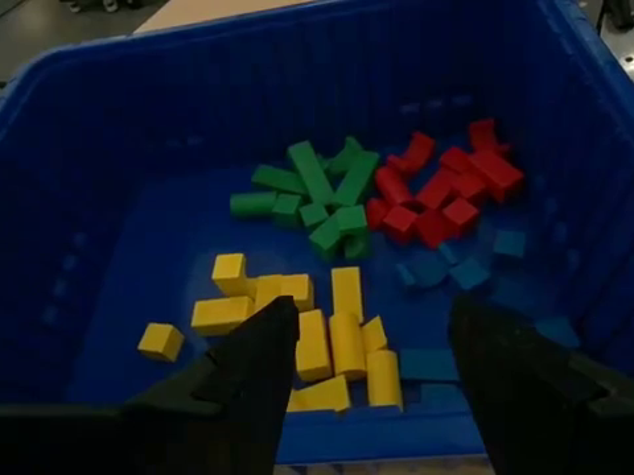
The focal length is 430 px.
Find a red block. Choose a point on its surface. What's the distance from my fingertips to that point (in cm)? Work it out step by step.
Where the fingertips would meet: pixel (377, 315), depth ~ 11.0 cm
Red block: pixel (398, 223), depth ~ 46.1 cm
Ahead = object depth - fingertip depth = 46.1 - 11.0 = 35.1 cm
Right of the fingertips ~ 5.4 cm
Down from the fingertips ~ -3.8 cm
Total distance = sqrt(ahead**2 + right**2 + down**2) = sqrt(35.1**2 + 5.4**2 + (-3.8)**2) = 35.7 cm
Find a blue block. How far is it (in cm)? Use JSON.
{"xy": [428, 364], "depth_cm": 38.6}
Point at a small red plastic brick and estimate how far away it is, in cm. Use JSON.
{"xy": [395, 191], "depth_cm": 48.1}
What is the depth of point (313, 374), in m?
0.392
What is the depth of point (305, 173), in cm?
50.8
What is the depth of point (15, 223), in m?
0.410
